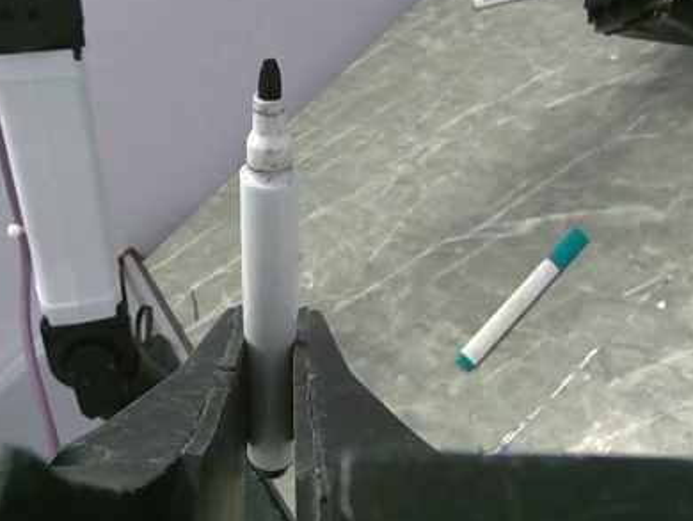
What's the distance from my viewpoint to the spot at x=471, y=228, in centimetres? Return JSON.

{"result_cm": 55}

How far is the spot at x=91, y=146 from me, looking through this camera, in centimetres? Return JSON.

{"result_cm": 42}

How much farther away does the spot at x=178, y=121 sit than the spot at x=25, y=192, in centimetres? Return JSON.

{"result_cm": 38}

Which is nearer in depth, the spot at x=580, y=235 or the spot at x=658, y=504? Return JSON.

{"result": "spot at x=658, y=504"}

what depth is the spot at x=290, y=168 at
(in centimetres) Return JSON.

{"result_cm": 11}

